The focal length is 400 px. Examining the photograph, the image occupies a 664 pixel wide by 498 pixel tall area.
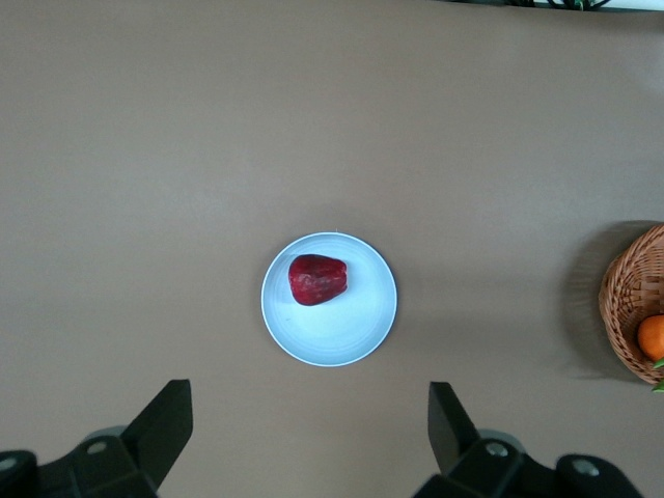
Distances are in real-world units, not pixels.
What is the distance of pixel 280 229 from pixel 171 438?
488mm

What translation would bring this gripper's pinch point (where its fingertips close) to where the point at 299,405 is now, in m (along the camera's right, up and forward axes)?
(-0.046, -0.174, 0.461)

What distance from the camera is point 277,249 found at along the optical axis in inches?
24.10

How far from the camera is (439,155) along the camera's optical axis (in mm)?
605

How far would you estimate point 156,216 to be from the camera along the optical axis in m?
0.61

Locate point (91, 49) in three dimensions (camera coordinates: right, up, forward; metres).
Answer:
(-0.364, 0.306, 0.596)

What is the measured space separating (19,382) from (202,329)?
0.30 m

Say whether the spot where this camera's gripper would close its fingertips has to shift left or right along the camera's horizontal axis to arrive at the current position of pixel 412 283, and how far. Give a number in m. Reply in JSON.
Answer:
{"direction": "right", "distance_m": 0.128}

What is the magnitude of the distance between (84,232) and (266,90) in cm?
35.2

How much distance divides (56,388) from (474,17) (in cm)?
85.7

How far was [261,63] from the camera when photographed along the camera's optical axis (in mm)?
598

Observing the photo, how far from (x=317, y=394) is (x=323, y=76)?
1.592ft

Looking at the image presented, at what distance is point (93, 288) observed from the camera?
616 mm

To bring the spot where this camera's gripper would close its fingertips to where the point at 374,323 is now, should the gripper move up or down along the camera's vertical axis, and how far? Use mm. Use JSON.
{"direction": "down", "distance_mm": 42}

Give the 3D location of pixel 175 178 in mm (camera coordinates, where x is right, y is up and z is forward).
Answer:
(-241, 113, 607)

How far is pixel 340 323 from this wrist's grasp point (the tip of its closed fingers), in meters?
0.45

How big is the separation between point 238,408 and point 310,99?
1.599 feet

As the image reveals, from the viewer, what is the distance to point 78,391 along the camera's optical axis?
624 mm

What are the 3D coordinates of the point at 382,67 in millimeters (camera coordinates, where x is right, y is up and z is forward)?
(70, 277, 598)

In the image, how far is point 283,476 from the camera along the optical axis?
63.1 centimetres

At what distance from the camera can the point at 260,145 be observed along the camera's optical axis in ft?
1.98

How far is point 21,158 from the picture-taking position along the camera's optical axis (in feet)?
1.99
